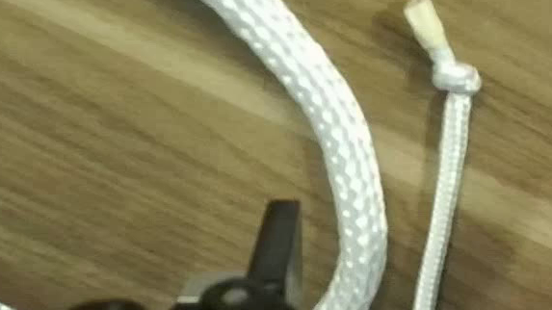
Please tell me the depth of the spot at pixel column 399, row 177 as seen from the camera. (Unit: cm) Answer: around 20.0 centimetres
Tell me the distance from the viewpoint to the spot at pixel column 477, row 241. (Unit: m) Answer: around 0.204 metres
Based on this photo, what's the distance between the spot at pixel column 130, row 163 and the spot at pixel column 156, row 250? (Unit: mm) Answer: around 28 millimetres
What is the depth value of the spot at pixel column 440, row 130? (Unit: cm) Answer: around 19.3 centimetres
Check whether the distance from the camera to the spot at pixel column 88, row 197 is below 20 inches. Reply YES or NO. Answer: YES
